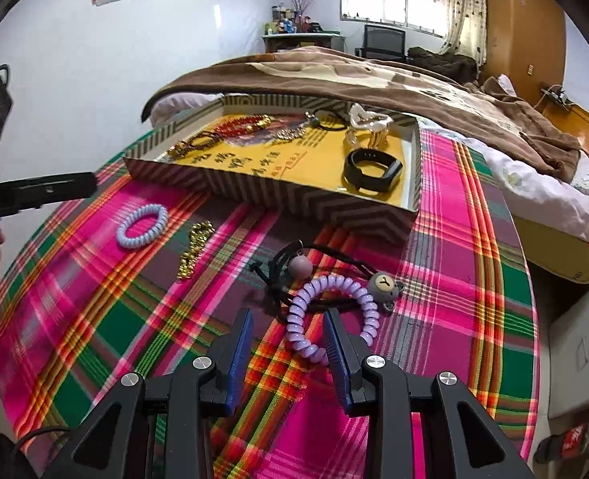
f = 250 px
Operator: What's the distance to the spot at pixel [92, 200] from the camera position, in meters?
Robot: It's roughly 0.241 m from the lens.
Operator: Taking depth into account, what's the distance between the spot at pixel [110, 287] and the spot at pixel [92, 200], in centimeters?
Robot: Straight line: 17.4 cm.
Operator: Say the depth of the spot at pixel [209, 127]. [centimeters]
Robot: 34.8 cm or so.
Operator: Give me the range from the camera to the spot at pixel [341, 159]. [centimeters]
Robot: About 25.1 cm.
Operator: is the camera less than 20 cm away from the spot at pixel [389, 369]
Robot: yep
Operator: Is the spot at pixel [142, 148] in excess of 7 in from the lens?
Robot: yep
